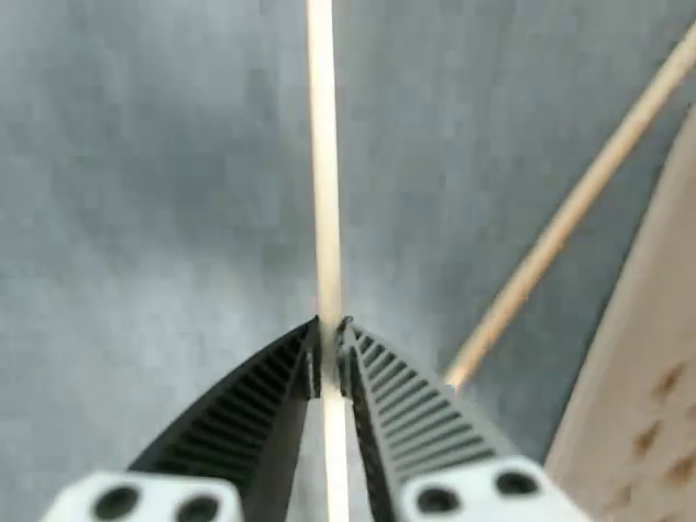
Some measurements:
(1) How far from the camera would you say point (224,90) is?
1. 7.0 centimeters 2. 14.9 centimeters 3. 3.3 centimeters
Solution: 2
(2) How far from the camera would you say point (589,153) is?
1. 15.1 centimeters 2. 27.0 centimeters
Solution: 1
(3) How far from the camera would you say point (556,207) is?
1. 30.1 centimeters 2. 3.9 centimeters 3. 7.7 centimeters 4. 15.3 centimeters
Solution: 4
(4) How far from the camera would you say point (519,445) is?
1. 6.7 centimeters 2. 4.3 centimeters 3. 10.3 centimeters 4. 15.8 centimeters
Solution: 4
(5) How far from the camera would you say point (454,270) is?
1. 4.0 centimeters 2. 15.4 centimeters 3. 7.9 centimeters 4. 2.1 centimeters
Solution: 2
